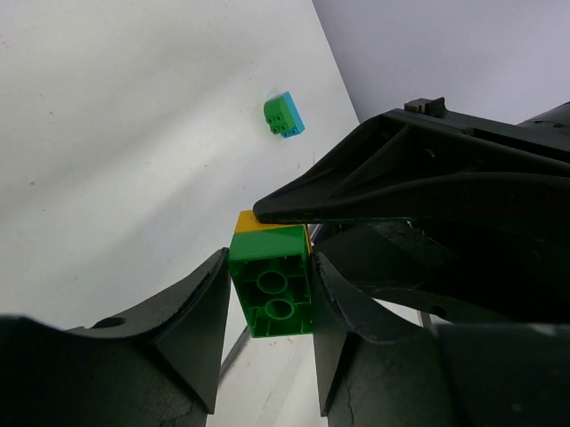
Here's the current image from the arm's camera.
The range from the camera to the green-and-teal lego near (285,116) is 0.510 m.
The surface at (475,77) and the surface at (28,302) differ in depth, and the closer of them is the surface at (28,302).
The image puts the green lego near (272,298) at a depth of 0.149 m.
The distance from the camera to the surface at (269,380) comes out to 0.476 m.
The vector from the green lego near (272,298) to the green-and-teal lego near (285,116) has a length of 0.404 m.
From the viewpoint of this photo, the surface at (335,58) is 0.749 m away.
